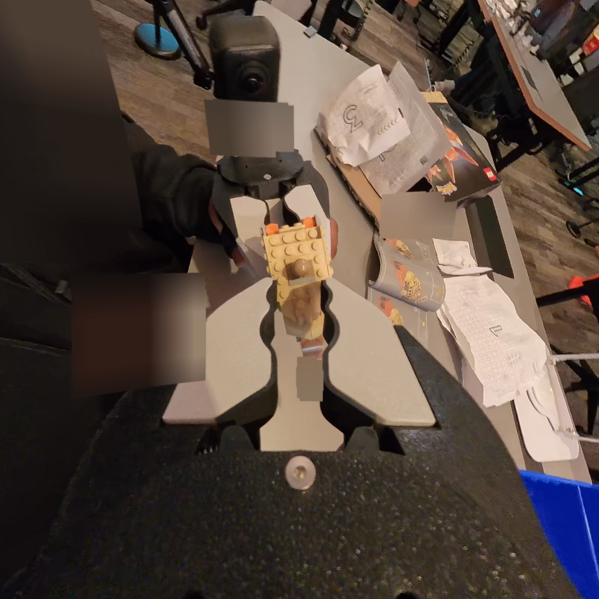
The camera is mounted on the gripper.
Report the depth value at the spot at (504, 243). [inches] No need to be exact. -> 25 inches
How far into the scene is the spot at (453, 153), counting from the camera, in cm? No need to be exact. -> 51 centimeters
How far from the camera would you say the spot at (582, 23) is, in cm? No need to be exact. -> 264 centimeters
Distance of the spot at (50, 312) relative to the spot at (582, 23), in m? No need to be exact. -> 4.94 meters
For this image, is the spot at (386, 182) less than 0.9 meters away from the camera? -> yes
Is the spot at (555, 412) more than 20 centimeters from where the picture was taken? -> yes
